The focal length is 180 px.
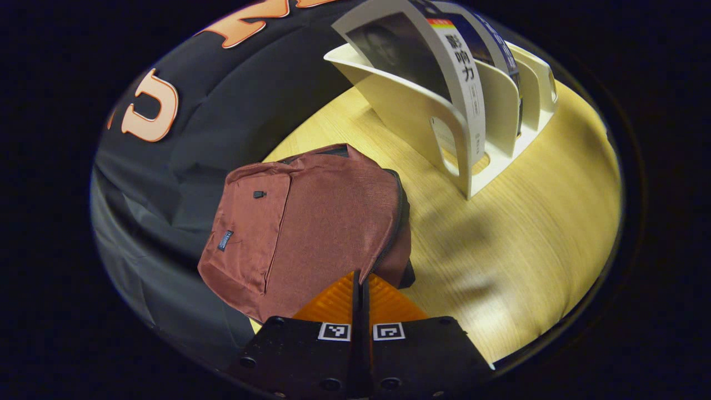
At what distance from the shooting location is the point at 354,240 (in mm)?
176

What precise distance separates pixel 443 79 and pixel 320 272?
0.822ft

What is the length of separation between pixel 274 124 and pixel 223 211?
333 millimetres

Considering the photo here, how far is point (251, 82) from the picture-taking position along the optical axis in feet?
0.964

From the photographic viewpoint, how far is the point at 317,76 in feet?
1.225

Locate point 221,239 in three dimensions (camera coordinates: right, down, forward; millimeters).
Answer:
(-264, 83, 272)

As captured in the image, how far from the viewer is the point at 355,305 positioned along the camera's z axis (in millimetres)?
91

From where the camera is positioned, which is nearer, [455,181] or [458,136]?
[458,136]

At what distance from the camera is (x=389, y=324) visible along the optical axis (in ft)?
0.212

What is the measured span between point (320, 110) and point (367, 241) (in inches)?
20.34

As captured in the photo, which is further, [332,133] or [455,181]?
[332,133]

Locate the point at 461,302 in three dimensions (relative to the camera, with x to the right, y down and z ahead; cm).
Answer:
(12.5, 13.2, 14.8)

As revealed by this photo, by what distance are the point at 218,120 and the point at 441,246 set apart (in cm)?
59.9

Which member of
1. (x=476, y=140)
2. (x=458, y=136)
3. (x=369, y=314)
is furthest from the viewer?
(x=476, y=140)

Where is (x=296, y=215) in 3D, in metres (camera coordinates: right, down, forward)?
(-0.077, 0.020, 0.227)

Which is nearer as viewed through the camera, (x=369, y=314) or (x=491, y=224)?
(x=369, y=314)

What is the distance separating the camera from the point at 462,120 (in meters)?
0.085

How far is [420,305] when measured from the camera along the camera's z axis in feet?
0.562

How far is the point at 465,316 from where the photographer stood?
0.136 meters

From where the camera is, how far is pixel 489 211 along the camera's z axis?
0.173 metres

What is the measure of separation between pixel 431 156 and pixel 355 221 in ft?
0.458

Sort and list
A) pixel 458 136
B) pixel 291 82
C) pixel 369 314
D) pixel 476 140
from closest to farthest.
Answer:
pixel 369 314 → pixel 458 136 → pixel 476 140 → pixel 291 82

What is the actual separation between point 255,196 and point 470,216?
0.330 meters
